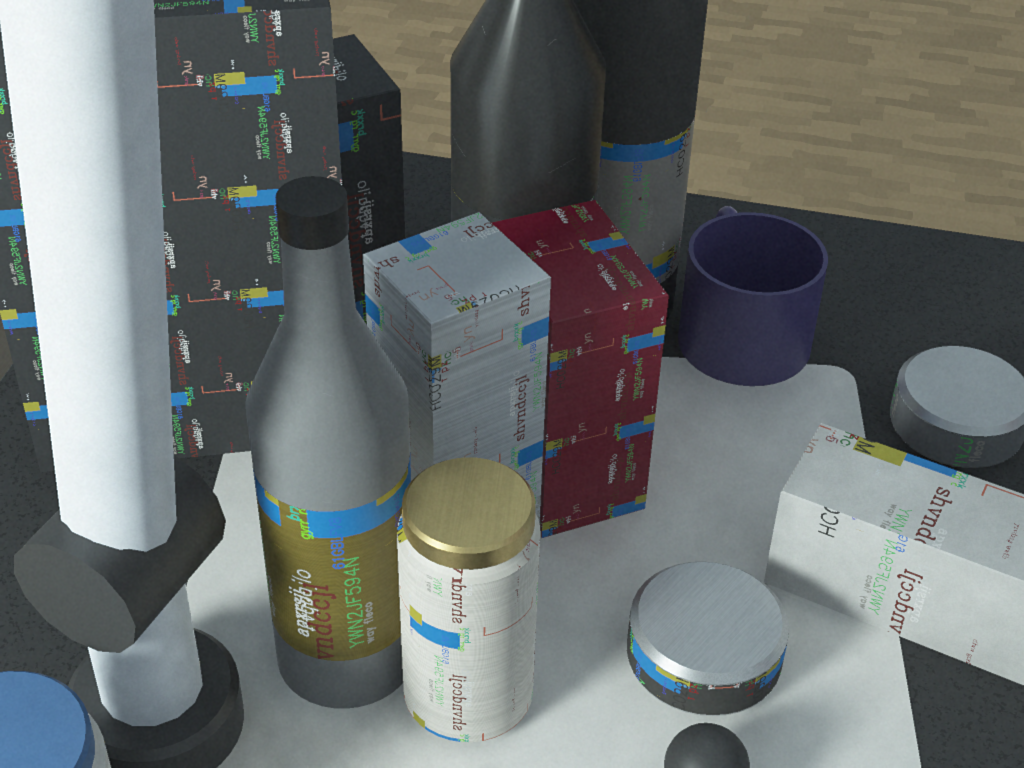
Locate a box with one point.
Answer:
(594, 364)

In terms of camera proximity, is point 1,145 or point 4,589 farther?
point 4,589

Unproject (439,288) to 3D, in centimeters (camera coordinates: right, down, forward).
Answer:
(-3.5, -4.6, 75.5)

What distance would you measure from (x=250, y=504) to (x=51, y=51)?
464 mm

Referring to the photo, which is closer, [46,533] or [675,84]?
[46,533]

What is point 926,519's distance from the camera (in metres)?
0.833

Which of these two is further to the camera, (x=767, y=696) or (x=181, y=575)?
(x=767, y=696)

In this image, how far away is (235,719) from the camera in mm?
793

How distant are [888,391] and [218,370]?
1.426 feet

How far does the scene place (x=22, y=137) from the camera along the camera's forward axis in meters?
0.542

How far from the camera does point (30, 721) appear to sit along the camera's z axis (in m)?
0.665

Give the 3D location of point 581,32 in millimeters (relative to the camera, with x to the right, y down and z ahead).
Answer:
(38, -192, 851)

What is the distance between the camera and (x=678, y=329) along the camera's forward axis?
106.9 centimetres

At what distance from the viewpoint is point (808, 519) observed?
849 millimetres

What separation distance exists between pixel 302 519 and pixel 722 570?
25.1cm

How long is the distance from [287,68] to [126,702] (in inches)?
12.92

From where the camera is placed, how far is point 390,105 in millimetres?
912

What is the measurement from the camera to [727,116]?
3.000 meters
